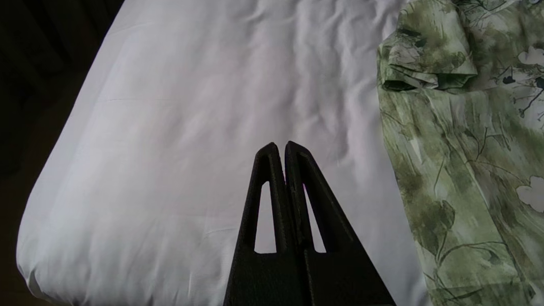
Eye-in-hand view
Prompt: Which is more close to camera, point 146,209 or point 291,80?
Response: point 146,209

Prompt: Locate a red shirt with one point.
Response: Not found.

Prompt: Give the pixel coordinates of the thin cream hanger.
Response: Not found.

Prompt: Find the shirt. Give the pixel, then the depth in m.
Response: 476,133, 0.38 m

